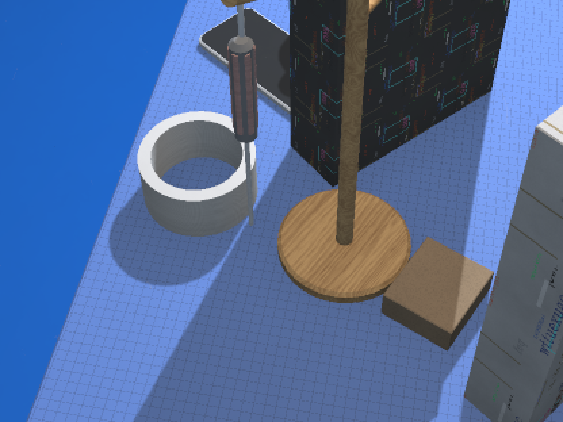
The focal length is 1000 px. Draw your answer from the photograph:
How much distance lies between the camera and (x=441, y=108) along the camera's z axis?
35.00 inches

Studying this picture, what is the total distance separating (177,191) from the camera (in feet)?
2.617

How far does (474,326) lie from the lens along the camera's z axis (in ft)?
2.540

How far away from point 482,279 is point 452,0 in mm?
220

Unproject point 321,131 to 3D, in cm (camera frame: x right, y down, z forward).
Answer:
(3.3, -6.5, 82.3)

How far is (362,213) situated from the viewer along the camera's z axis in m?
0.825

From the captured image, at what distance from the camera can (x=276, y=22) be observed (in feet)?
3.247

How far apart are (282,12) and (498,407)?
0.471 metres

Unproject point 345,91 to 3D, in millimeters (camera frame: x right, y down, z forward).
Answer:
(43, -81, 668)

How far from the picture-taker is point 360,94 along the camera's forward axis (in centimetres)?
66.9

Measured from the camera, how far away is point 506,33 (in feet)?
3.201

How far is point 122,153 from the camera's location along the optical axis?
2.011 metres

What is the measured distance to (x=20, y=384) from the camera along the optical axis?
5.576ft

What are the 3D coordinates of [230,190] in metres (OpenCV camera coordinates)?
(-0.040, -0.017, 0.798)
